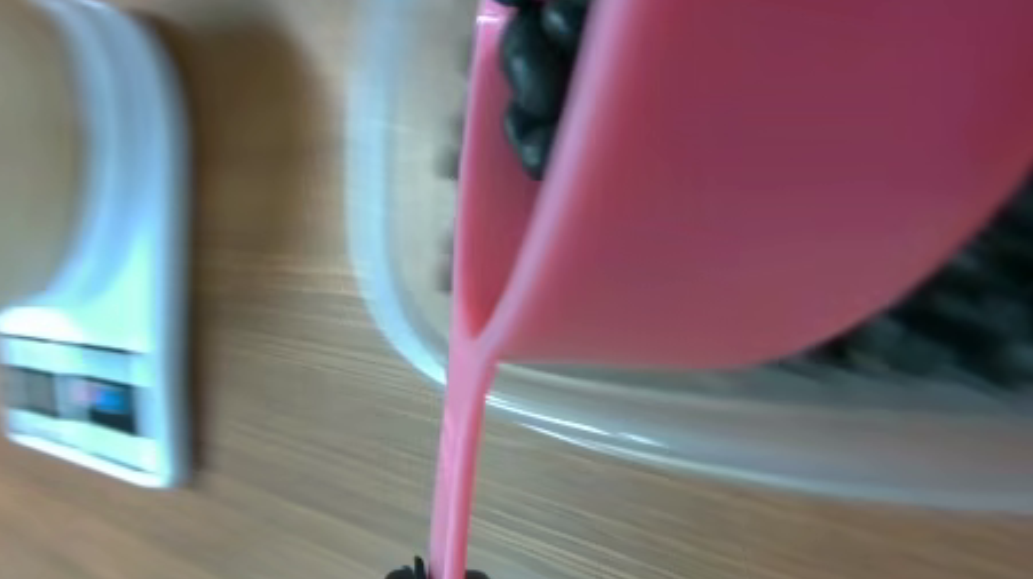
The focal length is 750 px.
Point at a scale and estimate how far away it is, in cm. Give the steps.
Position in the image: (90, 344)
Edge pixels: (89, 1), (89, 465)
Apparent size = 465 - 1 = 464 px
Actual size ~ 21.3 cm
Distance from the camera = focal length * actual size / apparent size = 750 * 21.3 / 464 = 34.4 cm
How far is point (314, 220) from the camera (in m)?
0.279
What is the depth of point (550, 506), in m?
0.220
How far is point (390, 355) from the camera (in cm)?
25.8
